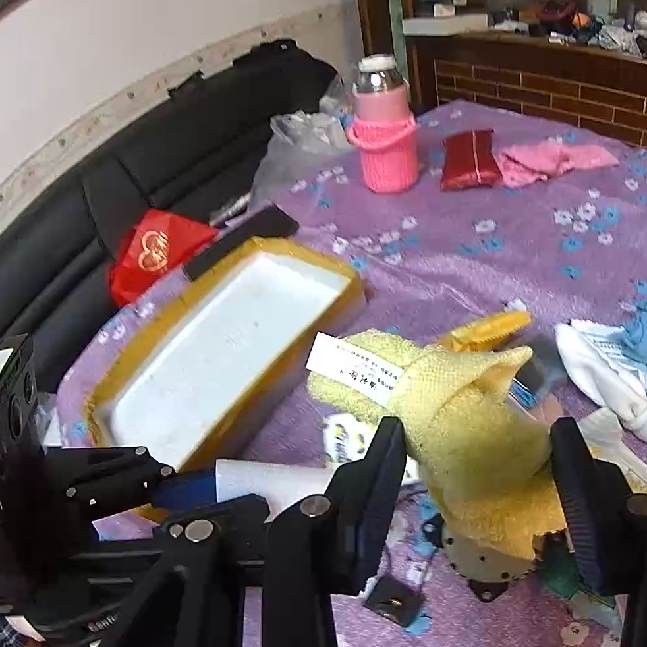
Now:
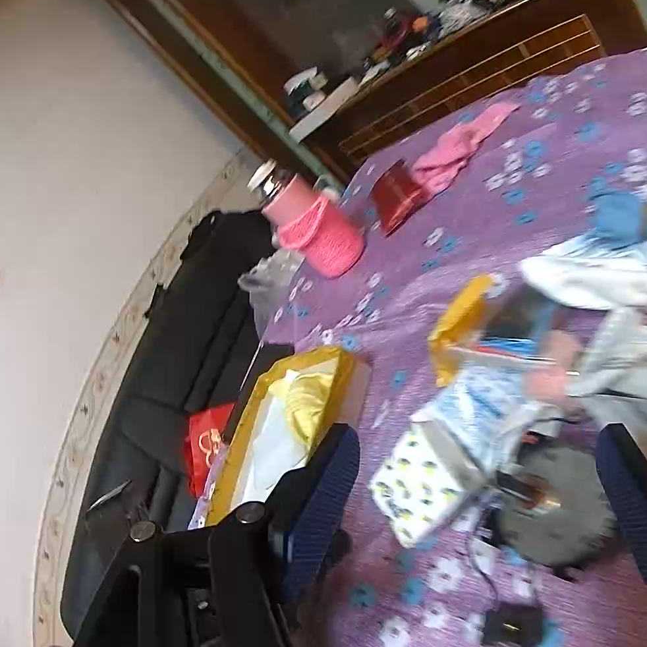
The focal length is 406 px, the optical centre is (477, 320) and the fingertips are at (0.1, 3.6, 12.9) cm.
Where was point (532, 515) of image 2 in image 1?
[474, 536]
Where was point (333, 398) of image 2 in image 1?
[325, 315]
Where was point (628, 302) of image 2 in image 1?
[617, 410]
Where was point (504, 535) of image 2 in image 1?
[443, 538]
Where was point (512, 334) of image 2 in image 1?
[521, 378]
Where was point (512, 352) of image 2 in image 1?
[515, 394]
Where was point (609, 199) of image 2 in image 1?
out of view
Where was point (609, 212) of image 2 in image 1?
[645, 332]
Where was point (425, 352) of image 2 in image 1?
[427, 329]
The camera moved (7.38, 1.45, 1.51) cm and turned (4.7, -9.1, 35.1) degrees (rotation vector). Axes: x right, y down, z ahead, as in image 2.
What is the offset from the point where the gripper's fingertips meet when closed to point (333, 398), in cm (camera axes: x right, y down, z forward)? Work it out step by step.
Same point in image 1: (325, 315)
Lens distortion: small
With the camera's turn undone = (325, 315) rotated by (-4.7, 9.1, -35.1) degrees = (423, 413)
Disparity in x = 423 - 333 = 90 px
Pixels from centre = 423 - 477 = -54 px
Depth = (focal length × move right - pixels from centre × move ahead) / disparity = (406 × 7.38 - (-54) × 1.51) / 90 = (2996.28 - (-81.54)) / 90 = 3077.82 / 90 = 34.2 cm
Right of the camera ≈ -12.9 cm
Down from the camera ≈ 7.0 cm
Offset = (right, down, depth) - fingertips = (-12.9, 7.0, 34.2) - (0.1, 3.6, 12.9) = (-13.0, 3.4, 21.3) cm
Between the fingers? no
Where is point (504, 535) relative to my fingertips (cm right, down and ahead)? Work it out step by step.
Same point in image 1: (443, 538)
Lens distortion: too large to triangulate
Estimated depth ≈ 16.8 cm
Right of the camera ≈ 1.2 cm
Down from the camera ≈ 9.9 cm
Offset = (right, down, depth) - fingertips = (1.2, 9.9, 16.8) - (0.1, 3.6, 12.9) = (1.1, 6.3, 3.9) cm
Between the fingers? no
